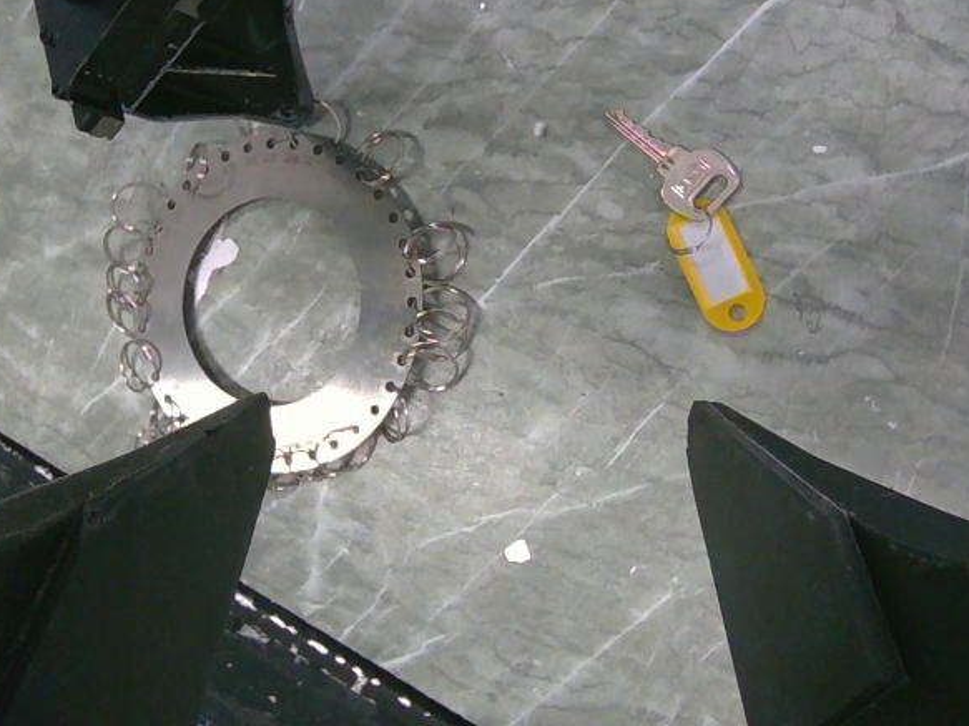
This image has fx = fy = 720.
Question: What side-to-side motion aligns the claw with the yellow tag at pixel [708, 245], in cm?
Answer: Compared with the fingertips, the yellow tag at pixel [708, 245] sits off to the side by 7.5 centimetres to the right.

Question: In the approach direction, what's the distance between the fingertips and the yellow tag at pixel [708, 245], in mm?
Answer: The along-axis distance from the fingertips to the yellow tag at pixel [708, 245] works out to 102 millimetres.

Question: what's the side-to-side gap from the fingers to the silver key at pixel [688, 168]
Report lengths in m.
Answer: To line the gripper up with the silver key at pixel [688, 168], it needs to move 0.069 metres to the right.

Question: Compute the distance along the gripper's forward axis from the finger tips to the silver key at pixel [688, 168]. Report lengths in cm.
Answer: Counting only the direction the gripper points, the silver key at pixel [688, 168] is ahead of the jaw tips by 12.4 centimetres.

